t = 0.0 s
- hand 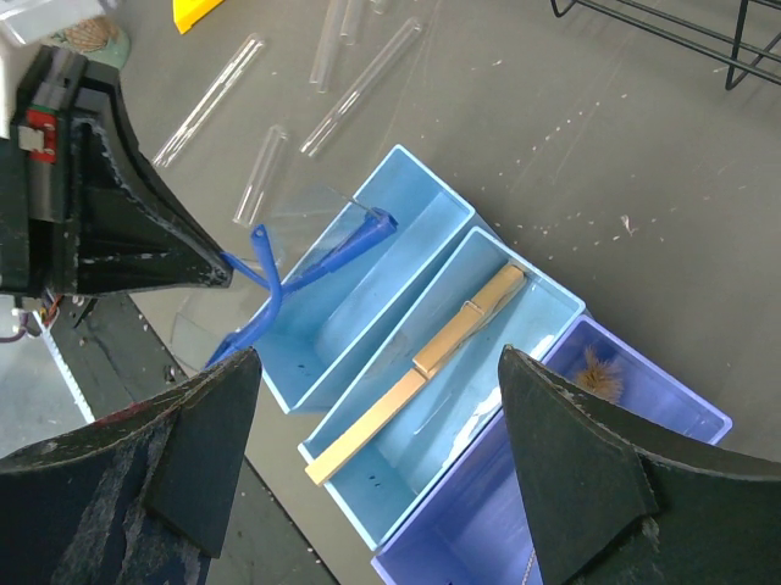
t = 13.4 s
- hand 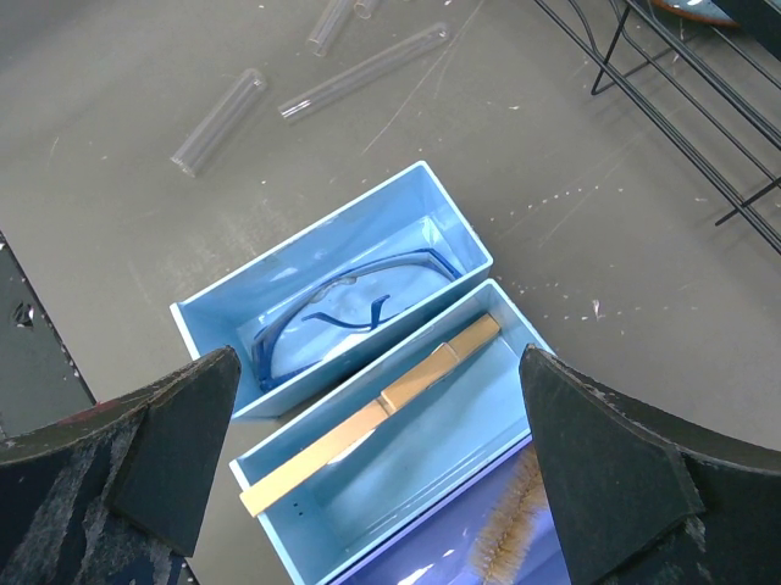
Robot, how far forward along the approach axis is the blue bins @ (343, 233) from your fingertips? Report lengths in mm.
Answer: 140 millimeters.
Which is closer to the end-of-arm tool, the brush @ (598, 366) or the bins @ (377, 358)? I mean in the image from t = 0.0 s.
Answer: The bins.
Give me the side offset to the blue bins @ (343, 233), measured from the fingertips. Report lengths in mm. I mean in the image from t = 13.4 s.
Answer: Left 25 millimeters.
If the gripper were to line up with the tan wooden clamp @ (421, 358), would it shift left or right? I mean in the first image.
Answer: Right.
